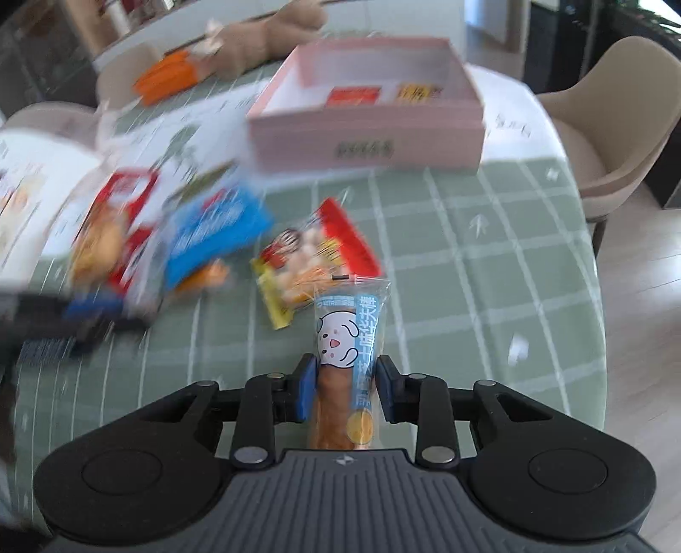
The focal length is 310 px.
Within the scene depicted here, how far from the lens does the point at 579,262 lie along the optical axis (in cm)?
19.2

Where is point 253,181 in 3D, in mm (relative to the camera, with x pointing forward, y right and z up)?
(289, -88, 102)

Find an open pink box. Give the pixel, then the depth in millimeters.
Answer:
(365, 141), 242 millimeters

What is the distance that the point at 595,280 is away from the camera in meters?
0.183

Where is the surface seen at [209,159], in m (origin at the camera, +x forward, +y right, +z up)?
(0.327, -0.158, 0.149)

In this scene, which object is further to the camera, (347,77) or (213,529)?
(347,77)

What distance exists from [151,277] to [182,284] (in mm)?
36

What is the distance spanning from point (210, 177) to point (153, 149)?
0.209 metres

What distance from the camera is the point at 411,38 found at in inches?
11.69

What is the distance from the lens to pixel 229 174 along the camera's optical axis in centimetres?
27.7

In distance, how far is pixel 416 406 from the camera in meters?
0.093

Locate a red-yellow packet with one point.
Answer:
(315, 255)

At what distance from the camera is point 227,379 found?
194 millimetres

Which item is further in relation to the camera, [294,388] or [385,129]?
[385,129]

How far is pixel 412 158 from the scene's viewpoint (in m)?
0.252

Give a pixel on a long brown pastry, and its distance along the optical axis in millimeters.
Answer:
(340, 383), 124 millimeters

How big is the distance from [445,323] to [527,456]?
14.4 centimetres

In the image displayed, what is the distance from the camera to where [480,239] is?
0.217 m

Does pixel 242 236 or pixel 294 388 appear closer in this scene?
pixel 294 388

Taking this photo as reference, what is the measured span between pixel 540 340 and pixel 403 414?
13.3cm
